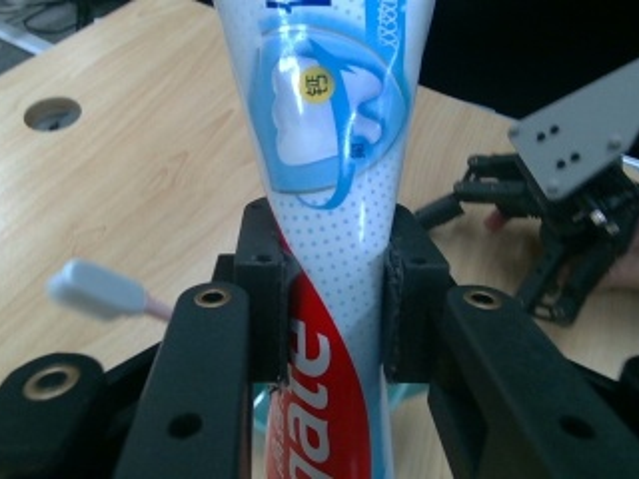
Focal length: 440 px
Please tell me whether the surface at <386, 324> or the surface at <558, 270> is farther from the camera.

I think the surface at <558, 270>.

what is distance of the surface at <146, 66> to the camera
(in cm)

The depth is 44.0 centimetres.

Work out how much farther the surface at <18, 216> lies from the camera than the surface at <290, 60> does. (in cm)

About 23.7 centimetres.

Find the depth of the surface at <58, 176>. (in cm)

Approximately 34.2 centimetres.

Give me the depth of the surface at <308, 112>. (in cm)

Roughly 8.0 centimetres.

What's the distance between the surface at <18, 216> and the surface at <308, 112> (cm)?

About 32.6 centimetres apart.

